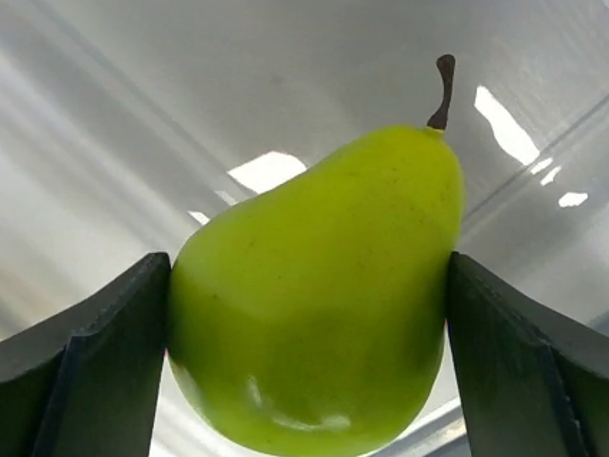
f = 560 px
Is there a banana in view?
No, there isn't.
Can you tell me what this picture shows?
A green pear sits between two dark gripper fingers, above a shiny greyish surface.
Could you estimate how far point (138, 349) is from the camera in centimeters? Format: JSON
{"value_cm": 11.8}
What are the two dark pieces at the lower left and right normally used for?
They are gripper fingers, used for grasping and holding things.
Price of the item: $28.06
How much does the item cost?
$28.06
